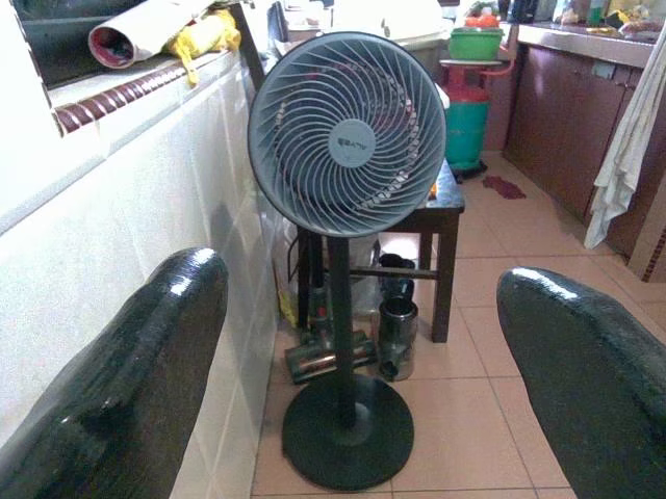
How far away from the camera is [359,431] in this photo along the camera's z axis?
2.893 ft

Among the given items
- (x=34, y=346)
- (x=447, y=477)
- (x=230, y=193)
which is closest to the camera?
(x=34, y=346)

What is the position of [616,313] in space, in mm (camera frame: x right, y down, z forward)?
(46, 10, 69)

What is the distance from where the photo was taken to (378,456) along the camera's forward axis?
2.765ft

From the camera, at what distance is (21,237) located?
0.829ft

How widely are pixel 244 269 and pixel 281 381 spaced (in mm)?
370

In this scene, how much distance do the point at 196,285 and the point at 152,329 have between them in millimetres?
14

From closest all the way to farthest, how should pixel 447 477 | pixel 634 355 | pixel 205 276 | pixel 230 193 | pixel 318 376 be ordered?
1. pixel 634 355
2. pixel 205 276
3. pixel 230 193
4. pixel 447 477
5. pixel 318 376

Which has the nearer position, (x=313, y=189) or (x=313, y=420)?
(x=313, y=189)

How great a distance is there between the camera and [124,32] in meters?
0.399

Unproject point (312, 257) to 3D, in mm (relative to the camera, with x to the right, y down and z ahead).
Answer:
(-50, 18, 955)

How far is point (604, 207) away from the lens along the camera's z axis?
4.505 feet

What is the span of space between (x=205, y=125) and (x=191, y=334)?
57.8cm

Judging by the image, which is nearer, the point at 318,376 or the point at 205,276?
the point at 205,276

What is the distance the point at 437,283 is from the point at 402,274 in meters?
0.087

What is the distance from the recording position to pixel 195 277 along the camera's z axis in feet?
0.264

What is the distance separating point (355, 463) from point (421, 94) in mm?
690

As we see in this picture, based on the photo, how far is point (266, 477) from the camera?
836mm

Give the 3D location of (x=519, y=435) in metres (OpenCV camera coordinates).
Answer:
(0.389, 0.392, 0.892)

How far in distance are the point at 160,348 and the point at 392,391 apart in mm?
958

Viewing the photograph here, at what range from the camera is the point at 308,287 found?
3.491 feet

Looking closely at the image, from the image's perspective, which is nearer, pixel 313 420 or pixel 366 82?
pixel 366 82

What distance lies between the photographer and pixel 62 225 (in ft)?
0.947
